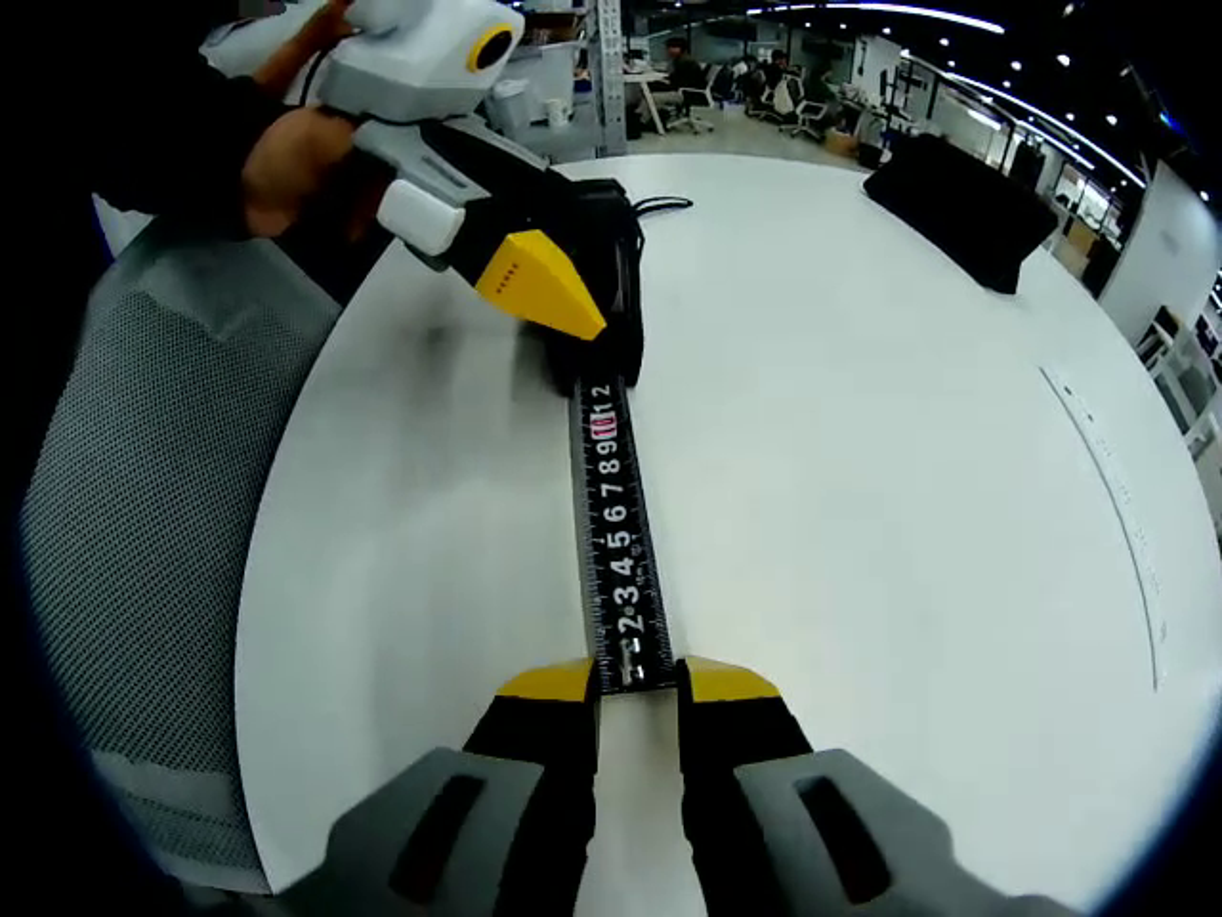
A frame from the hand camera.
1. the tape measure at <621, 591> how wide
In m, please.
0.023
